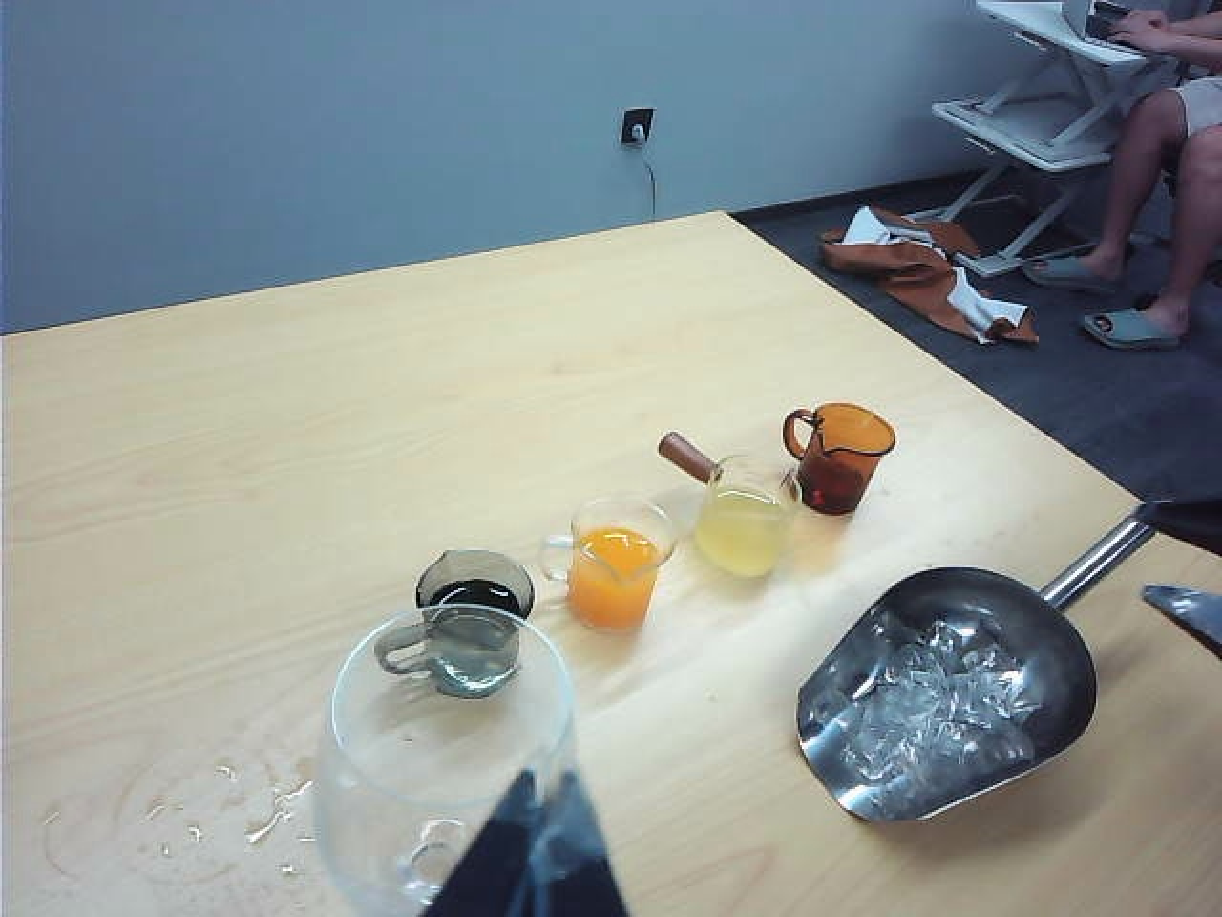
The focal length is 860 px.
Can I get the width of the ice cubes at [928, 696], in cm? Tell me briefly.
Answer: The ice cubes at [928, 696] measures 11.0 cm across.
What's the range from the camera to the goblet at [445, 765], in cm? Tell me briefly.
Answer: The goblet at [445, 765] appears at a camera distance of 43.3 cm.
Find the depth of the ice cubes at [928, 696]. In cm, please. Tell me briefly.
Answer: The distance from the camera to the ice cubes at [928, 696] is 47.2 cm.
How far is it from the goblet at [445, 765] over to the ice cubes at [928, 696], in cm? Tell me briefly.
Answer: As the crow flies, the goblet at [445, 765] to the ice cubes at [928, 696] is 25.8 cm.
